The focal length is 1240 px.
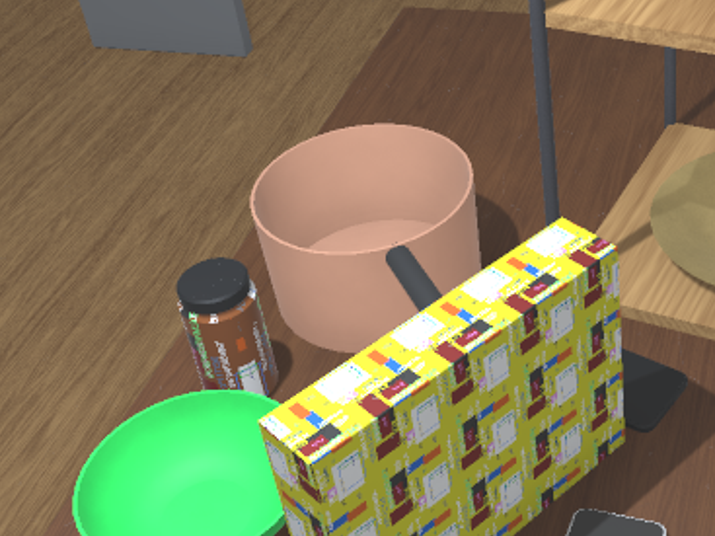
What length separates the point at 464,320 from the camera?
2.700ft

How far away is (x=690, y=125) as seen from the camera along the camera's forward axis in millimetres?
1288

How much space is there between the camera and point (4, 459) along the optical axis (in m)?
2.132

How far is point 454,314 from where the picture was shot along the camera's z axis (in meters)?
0.829

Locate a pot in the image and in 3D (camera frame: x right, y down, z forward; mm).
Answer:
(359, 213), at (2, -55, 1250)

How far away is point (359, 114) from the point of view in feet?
4.694

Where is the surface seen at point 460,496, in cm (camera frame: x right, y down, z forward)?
(7.2, 15.7, 86.3)

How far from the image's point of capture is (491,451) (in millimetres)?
864

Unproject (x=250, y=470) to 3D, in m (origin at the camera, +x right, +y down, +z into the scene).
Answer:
(-0.084, 0.161, 1.019)

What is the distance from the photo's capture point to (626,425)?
99.1cm

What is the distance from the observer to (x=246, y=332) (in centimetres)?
103.5
